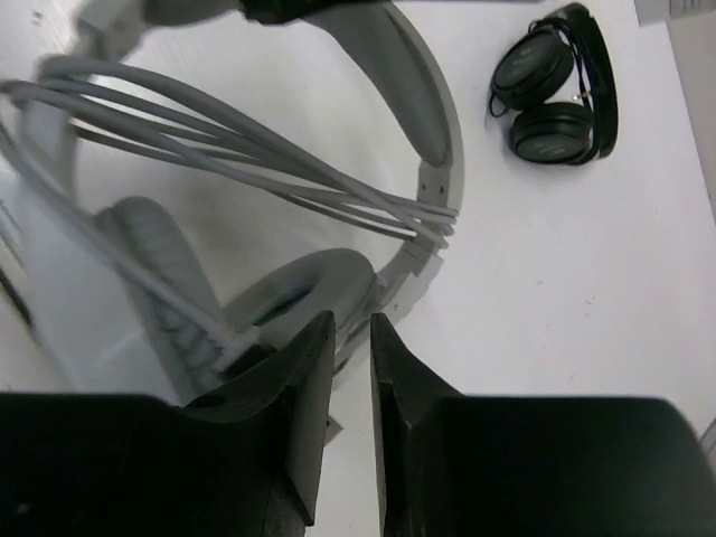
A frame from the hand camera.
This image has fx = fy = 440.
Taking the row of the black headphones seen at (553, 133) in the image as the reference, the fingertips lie below it.
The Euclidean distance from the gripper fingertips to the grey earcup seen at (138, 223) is 7.9 cm.
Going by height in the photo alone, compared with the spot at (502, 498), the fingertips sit higher.
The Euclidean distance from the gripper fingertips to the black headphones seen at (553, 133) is 31.5 cm.
